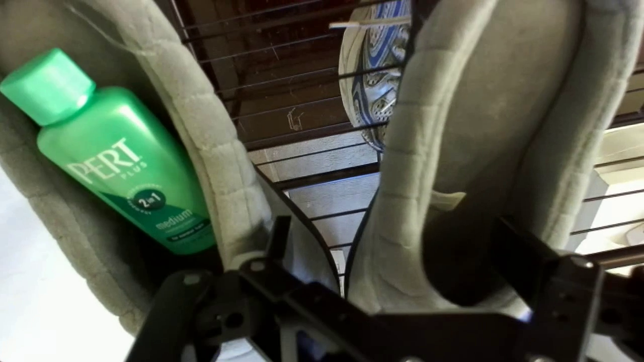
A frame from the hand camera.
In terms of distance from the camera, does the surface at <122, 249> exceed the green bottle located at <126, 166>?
Yes.
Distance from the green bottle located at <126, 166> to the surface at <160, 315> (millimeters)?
66
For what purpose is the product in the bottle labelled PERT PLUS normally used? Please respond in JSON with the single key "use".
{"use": "washing and conditioning hair"}
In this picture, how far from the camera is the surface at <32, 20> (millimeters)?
120
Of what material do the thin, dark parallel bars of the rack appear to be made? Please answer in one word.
Metal
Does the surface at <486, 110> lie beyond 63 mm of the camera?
Yes.
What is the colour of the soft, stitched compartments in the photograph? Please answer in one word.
Grey
